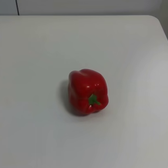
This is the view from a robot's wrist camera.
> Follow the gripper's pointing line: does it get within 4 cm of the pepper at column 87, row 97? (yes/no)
No.
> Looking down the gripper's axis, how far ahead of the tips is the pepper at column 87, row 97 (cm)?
Roughly 29.7 cm ahead of the tips.
